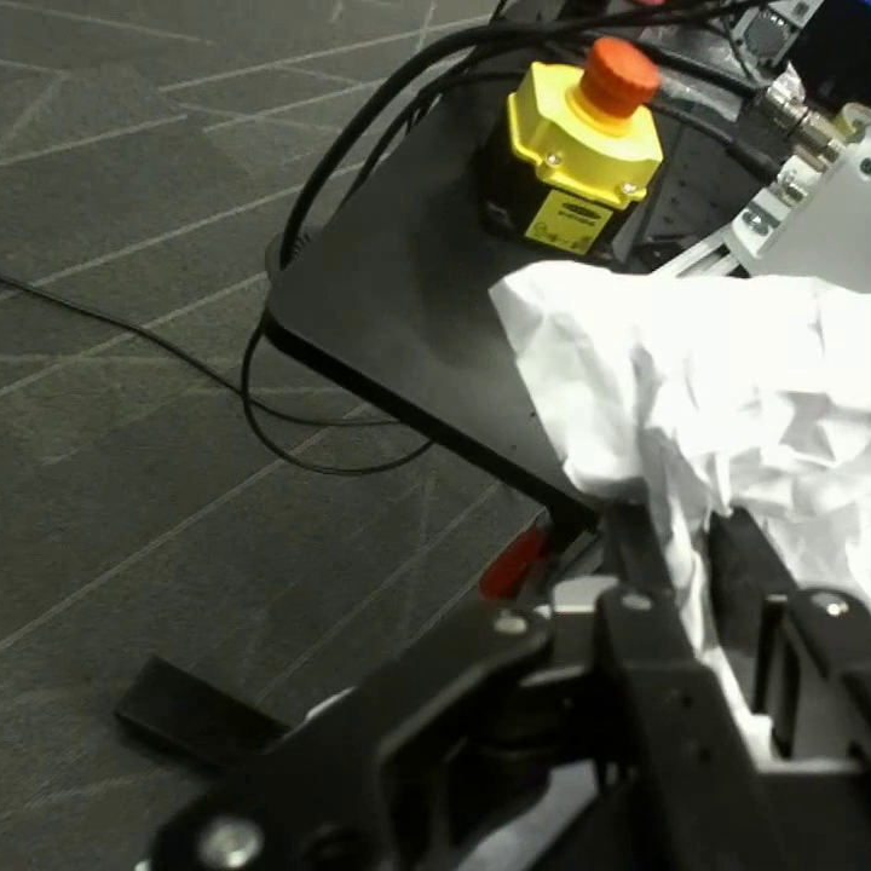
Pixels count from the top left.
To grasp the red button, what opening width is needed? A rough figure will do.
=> 4 cm
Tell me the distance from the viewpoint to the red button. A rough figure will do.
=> 44 cm
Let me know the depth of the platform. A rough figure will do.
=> 42 cm
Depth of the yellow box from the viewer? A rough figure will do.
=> 45 cm
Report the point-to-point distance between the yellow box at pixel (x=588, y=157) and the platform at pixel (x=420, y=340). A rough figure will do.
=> 13 cm
